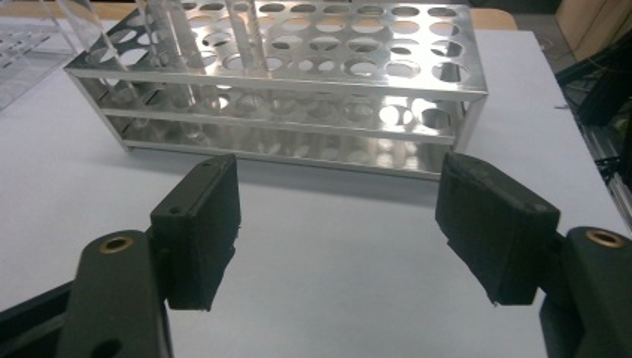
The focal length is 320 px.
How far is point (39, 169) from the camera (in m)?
0.247
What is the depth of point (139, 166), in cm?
24.2
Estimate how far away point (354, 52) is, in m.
0.184
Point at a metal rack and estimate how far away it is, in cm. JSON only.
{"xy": [319, 84], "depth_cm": 16.9}
